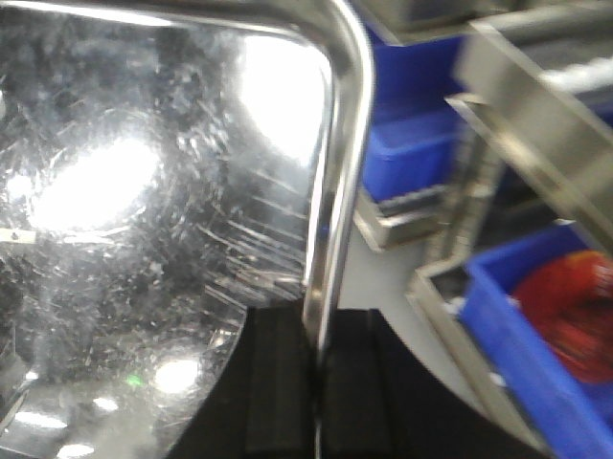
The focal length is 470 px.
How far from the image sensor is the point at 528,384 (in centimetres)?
78.0

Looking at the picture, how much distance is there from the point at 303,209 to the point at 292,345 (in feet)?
0.19

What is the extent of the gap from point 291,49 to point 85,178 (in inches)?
2.96

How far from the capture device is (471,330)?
0.91 metres

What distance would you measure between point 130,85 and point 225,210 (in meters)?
0.05

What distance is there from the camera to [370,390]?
87 mm

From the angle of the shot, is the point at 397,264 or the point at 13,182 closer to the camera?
the point at 13,182

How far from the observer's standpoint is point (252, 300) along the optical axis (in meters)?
0.16

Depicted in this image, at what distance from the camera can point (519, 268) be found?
0.88m

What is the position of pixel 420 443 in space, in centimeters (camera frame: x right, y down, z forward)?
(1.6, 3.3, 6.8)

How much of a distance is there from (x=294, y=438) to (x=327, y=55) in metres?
0.11

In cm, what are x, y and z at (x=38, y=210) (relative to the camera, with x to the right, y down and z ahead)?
(-8.8, -0.1, 15.7)

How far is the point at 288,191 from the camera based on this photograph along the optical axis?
147 millimetres

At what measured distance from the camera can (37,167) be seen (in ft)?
0.51

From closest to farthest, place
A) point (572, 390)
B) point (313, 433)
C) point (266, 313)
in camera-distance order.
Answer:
point (313, 433), point (266, 313), point (572, 390)

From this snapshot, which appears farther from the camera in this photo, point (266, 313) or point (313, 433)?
point (266, 313)

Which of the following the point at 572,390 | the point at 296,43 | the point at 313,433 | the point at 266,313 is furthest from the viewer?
the point at 572,390

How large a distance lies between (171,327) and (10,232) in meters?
0.06

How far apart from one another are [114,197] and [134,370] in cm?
6.1

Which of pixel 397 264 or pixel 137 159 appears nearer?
pixel 137 159

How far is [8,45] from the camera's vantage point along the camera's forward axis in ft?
0.50

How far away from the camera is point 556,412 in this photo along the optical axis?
725 millimetres

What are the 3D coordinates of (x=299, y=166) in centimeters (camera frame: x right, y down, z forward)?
(-0.2, -1.4, 14.2)
